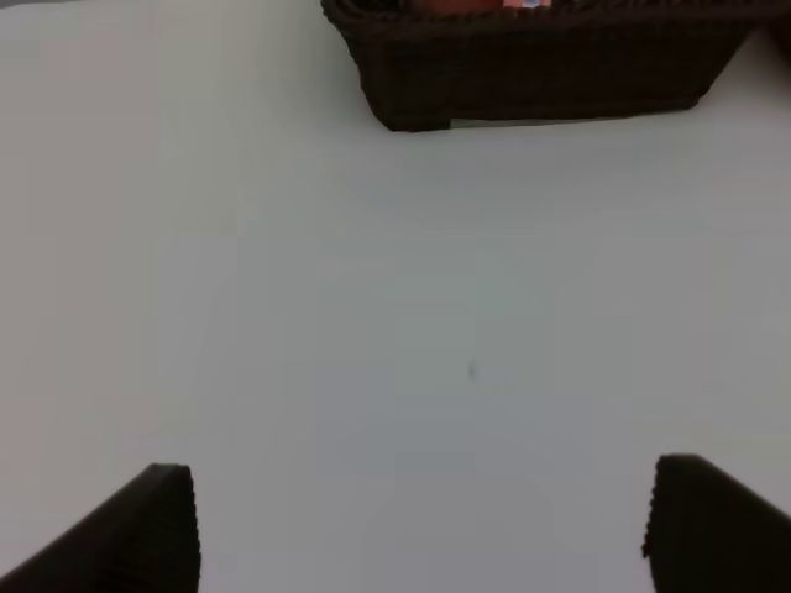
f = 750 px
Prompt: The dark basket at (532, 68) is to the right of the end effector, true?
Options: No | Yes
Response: Yes

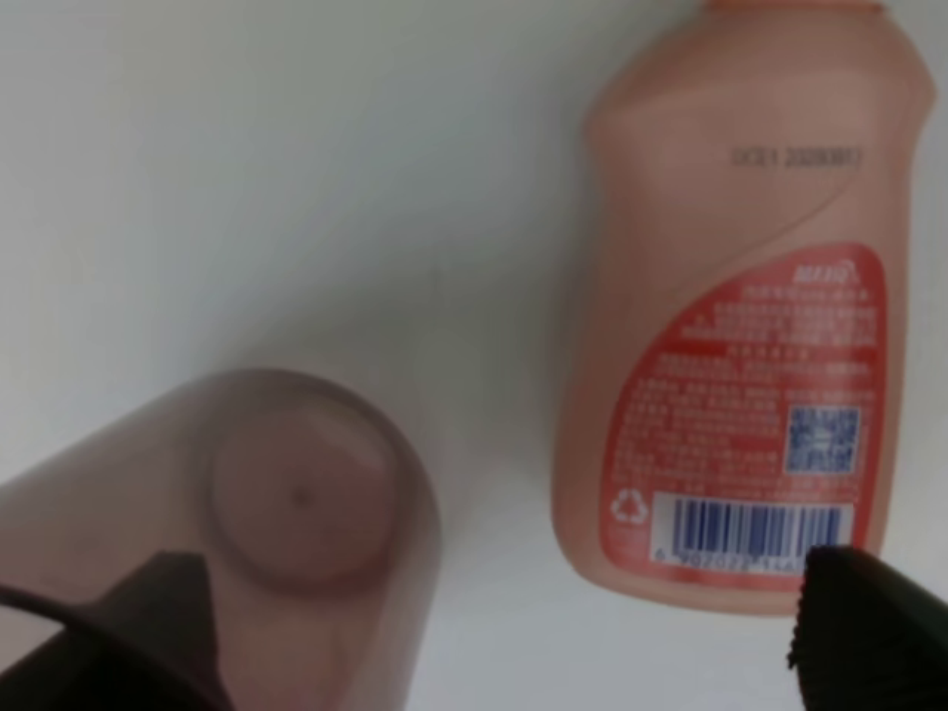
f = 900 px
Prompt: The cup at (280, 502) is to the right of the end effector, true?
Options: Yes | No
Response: No

